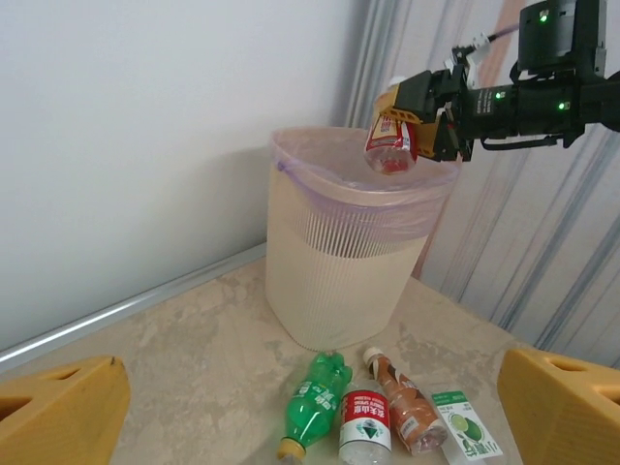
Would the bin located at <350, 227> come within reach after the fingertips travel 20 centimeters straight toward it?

Nope.

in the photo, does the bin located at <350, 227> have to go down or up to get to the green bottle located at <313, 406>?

Down.

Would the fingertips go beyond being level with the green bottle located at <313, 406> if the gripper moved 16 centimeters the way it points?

Nope.

